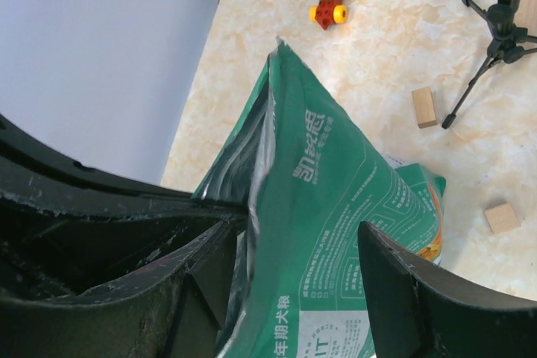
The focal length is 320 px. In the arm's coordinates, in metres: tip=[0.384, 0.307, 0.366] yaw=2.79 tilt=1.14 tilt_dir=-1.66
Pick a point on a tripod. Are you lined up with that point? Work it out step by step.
Tripod: at (510, 35)
Going straight down, the gripper lands at: (328, 229)
Gap right in the image ≈ 0.129 m
Gap up in the image ≈ 0.223 m
Image right, in the arm's axes = (cos(yaw), sin(yaw)) = (cos(2.79), sin(2.79)) = (-0.939, 0.344)
Image up, in the arm's axes = (-sin(yaw), cos(yaw)) = (-0.344, -0.939)
Move = gap right · image right + gap up · image up = 0.129 · (-0.939, 0.344) + 0.223 · (-0.344, -0.939) = (-0.198, -0.165) m
New position = tip + move = (0.384, 0.307) + (-0.198, -0.165) = (0.186, 0.142) m
Length of the move = √((-0.198)² + (-0.165)²) = 0.258 m
Lined up (within 0.02 m)? 0.258 ≥ 0.02, so no
